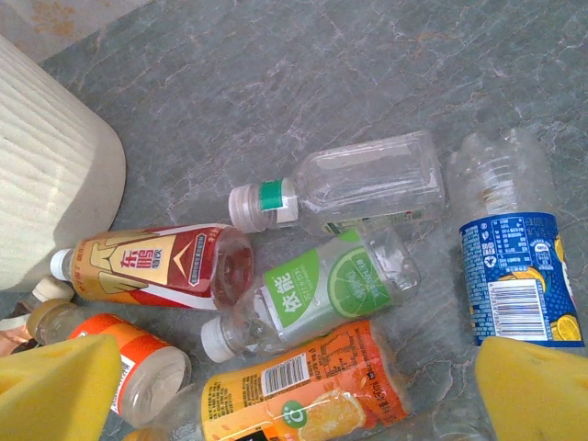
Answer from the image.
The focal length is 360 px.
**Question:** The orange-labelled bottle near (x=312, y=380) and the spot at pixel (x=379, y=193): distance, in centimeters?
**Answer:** 12.8 cm

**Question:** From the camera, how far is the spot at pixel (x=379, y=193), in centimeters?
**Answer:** 24.6 cm

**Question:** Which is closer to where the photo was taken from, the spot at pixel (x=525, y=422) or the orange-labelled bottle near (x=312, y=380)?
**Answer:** the spot at pixel (x=525, y=422)

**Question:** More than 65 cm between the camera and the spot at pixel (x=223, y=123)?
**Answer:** no

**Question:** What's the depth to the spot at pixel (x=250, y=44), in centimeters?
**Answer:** 40.4 cm

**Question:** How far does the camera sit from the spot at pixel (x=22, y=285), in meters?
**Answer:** 0.355 m

